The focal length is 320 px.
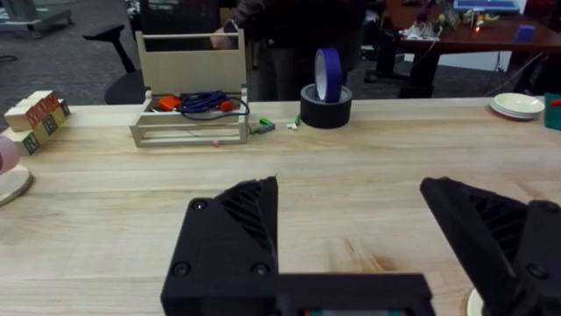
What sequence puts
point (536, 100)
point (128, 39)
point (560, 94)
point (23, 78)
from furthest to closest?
point (128, 39) → point (23, 78) → point (560, 94) → point (536, 100)

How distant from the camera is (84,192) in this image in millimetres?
445

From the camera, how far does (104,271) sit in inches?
13.48

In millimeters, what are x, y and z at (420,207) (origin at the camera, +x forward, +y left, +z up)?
(411, -183, -60)

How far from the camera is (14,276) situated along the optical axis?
13.40 inches

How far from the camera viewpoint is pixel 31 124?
1.724 feet

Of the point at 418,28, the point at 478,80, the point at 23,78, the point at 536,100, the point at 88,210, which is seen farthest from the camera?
the point at 23,78

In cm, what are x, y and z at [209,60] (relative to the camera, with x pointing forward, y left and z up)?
(56.4, 12.0, 17.8)

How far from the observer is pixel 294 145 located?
1.743 ft

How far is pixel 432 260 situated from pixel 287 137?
295 millimetres

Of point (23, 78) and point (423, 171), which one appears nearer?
point (423, 171)

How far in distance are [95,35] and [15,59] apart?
9.566 ft

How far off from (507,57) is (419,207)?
11.144ft

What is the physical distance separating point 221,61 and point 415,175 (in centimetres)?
37.2

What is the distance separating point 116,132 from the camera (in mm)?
571

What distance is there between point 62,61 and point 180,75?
12.393 feet

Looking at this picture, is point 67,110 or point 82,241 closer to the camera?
point 82,241

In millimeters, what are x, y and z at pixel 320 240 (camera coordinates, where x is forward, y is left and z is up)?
(371, -49, -93)

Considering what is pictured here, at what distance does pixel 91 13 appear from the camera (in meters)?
5.311

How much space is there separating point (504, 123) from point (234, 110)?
0.485 meters

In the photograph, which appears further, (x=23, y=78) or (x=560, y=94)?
(x=23, y=78)

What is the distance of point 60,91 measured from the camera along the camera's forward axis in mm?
2859

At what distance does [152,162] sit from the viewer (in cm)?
49.9
